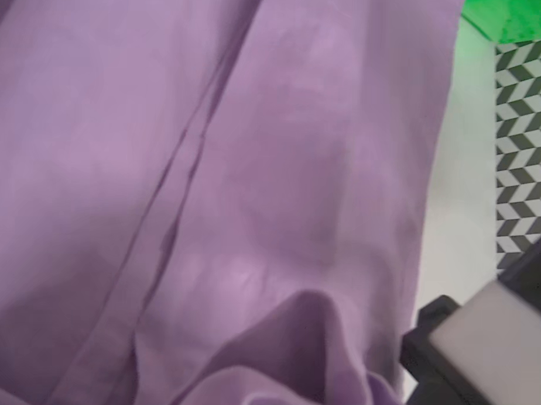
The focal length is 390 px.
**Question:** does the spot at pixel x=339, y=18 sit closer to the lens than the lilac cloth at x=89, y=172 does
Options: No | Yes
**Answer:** No

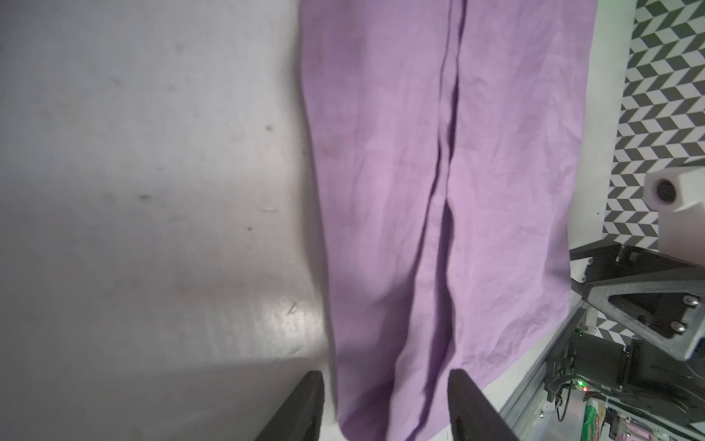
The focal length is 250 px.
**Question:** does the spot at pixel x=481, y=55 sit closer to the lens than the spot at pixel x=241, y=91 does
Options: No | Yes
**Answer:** No

